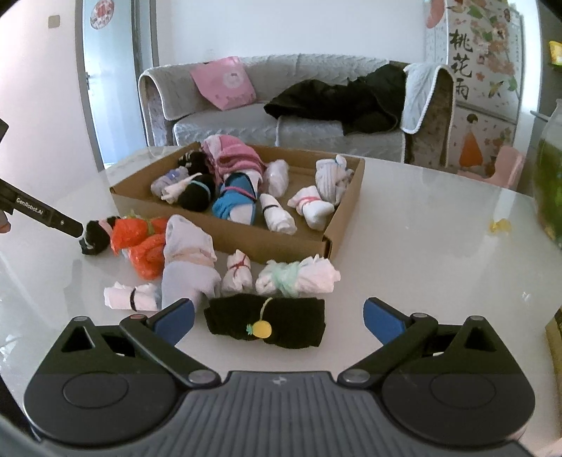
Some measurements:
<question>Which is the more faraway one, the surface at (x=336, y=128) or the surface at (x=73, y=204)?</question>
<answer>the surface at (x=336, y=128)</answer>
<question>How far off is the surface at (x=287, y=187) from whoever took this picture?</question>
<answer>36.5 centimeters</answer>
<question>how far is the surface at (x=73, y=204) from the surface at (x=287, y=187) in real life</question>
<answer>44.2 centimeters</answer>
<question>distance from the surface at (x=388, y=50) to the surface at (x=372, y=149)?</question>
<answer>94.1 centimeters</answer>
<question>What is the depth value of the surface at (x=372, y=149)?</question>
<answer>105.7 centimeters</answer>
